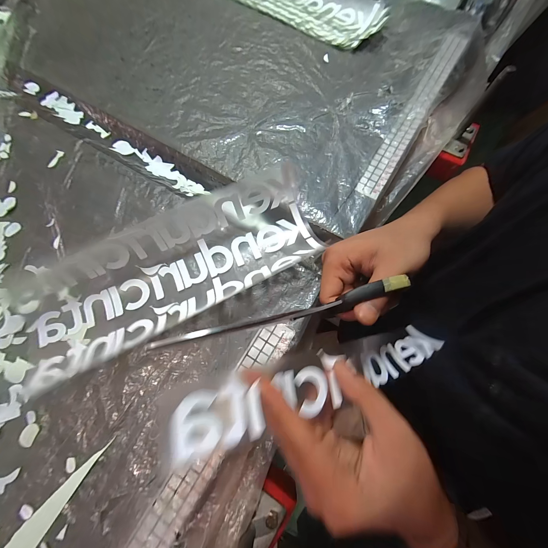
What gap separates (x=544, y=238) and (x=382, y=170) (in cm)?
16.4

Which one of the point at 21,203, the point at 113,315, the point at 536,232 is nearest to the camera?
the point at 536,232

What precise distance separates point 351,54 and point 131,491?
0.565 metres

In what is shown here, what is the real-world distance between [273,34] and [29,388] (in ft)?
1.761

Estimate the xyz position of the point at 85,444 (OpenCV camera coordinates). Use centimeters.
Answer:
(-16.3, 14.8, 20.6)

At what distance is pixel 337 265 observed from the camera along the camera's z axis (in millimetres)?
217

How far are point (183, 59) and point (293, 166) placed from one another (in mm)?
251

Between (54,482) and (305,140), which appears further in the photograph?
(305,140)

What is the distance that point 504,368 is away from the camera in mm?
189

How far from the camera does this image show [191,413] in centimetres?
14.2

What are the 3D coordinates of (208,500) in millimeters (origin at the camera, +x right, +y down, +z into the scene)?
(-51, 177, 186)

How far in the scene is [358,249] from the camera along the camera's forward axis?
21.4 cm

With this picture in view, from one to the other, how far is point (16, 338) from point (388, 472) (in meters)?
0.344

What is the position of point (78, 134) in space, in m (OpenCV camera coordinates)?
(-0.256, -0.183, 0.312)

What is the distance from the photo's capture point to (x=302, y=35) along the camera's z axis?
0.360 metres

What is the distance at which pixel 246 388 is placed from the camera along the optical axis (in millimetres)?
162

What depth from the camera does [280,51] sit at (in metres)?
0.352

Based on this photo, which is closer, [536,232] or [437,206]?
[536,232]

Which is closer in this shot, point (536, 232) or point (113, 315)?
point (536, 232)

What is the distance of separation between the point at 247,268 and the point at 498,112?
166.0 centimetres

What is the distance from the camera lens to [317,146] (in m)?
0.300

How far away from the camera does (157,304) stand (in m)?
0.240

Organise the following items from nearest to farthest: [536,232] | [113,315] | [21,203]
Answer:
1. [536,232]
2. [113,315]
3. [21,203]
